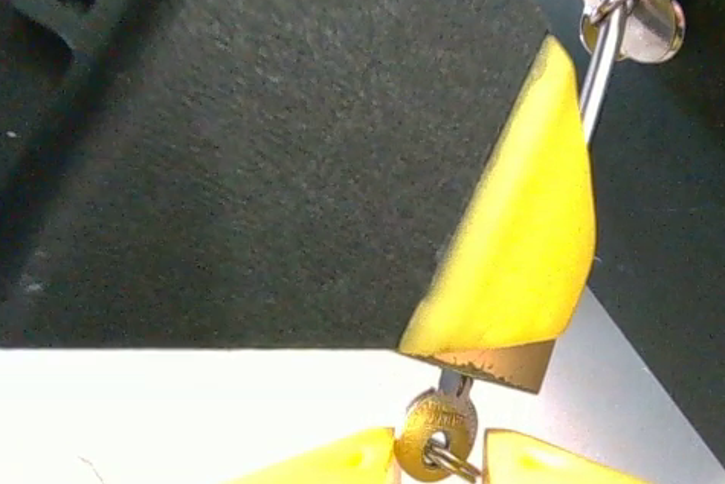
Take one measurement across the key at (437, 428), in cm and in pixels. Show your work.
Physical size ≈ 1.3 cm
Edge pixels: (437, 388), (437, 480)
Size in pixels = 480 − 388 = 92 px
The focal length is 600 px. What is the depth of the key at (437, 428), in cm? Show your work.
Distance from the camera = focal length × physical size ÷ size in pixels = 600 × 1.3 ÷ 92 = 8.5 cm
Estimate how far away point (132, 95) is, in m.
0.04
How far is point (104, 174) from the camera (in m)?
0.04
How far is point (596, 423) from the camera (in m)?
0.18
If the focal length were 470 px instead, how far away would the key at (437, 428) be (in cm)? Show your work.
Distance from the camera = focal length × physical size ÷ size in pixels = 470 × 1.3 ÷ 92 = 6.6 cm
